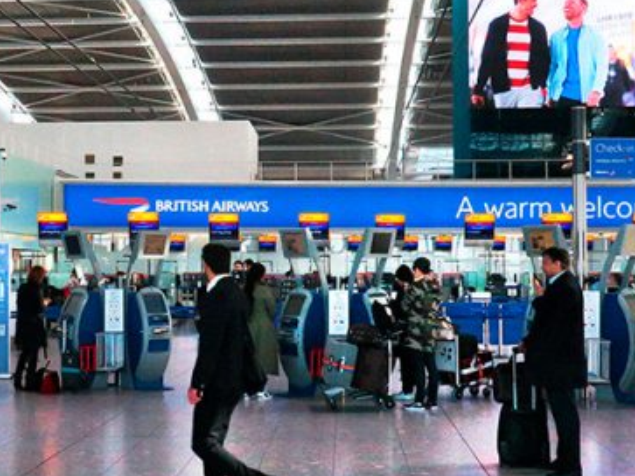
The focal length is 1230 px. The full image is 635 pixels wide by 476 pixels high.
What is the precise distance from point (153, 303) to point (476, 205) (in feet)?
59.3

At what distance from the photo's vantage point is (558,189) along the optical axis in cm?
3057

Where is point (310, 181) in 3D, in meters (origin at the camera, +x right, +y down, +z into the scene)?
(-0.19, -1.52, 32.77)

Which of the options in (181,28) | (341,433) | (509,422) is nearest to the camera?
(509,422)

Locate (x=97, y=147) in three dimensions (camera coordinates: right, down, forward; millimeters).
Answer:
(-5968, -2441, 33255)

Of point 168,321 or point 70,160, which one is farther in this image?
point 70,160

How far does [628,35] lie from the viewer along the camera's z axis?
108 ft

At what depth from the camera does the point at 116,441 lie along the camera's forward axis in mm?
9372

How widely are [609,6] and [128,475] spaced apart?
27823 millimetres

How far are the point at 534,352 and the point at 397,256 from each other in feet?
84.1

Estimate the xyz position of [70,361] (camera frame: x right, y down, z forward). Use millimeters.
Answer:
(-2736, 1367, 13665)

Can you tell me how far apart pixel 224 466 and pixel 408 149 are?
5737 cm

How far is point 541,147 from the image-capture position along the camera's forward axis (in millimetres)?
34145

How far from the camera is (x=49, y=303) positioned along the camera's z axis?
66.8 feet

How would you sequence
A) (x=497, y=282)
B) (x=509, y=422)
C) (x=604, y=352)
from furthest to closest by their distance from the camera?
(x=497, y=282), (x=604, y=352), (x=509, y=422)

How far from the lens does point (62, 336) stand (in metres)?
13.8

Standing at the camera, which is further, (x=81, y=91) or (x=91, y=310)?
(x=81, y=91)

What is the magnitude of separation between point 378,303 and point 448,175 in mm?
24055

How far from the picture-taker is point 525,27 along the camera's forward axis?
32.9m

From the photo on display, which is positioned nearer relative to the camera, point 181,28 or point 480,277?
point 480,277

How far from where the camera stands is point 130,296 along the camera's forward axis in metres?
13.8

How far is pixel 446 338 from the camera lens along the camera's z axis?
1212cm

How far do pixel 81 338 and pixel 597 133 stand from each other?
23021mm
